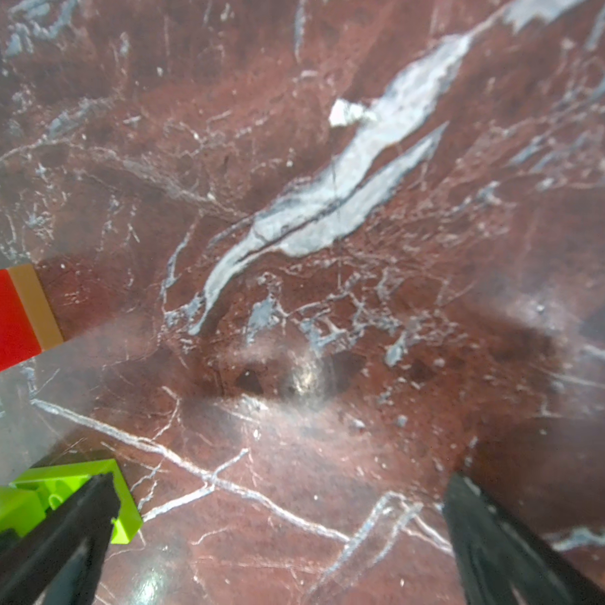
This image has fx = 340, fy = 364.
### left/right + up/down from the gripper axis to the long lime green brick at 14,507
110 mm to the left; 49 mm down

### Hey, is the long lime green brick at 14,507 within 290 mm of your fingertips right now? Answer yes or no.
yes

